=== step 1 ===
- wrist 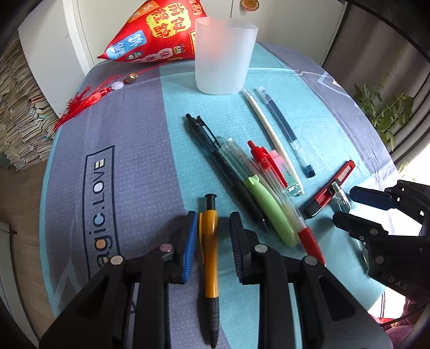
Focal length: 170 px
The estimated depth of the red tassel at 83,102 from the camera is 16.8 centimetres.
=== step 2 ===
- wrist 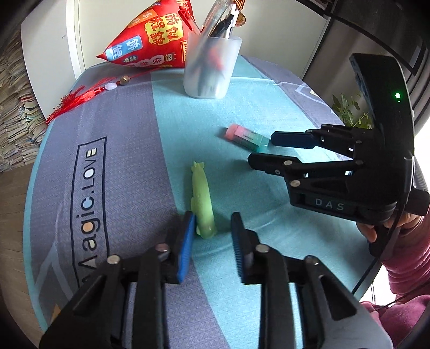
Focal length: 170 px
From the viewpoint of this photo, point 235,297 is 9.9 centimetres away.
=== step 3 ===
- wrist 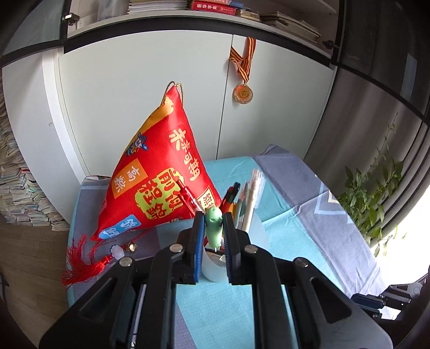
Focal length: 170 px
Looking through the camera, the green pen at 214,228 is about 11.8 centimetres away.
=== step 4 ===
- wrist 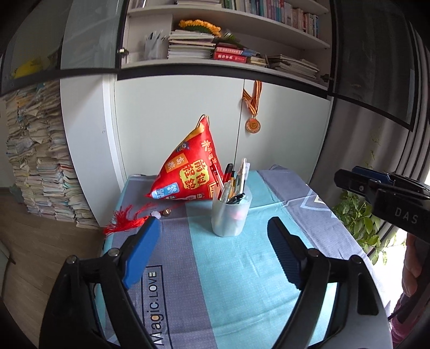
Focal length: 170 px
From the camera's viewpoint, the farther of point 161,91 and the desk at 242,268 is point 161,91.
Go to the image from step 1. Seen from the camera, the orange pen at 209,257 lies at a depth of 10.8 centimetres.
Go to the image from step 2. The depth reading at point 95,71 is 23.7 centimetres.
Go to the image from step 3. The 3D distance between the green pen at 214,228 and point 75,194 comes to 64.2 centimetres.
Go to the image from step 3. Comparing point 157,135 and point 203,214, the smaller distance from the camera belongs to point 203,214.
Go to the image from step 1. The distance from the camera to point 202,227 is 11.5 centimetres.
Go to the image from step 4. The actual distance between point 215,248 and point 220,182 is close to 12.9 centimetres.
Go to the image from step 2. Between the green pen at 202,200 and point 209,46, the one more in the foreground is the green pen at 202,200.
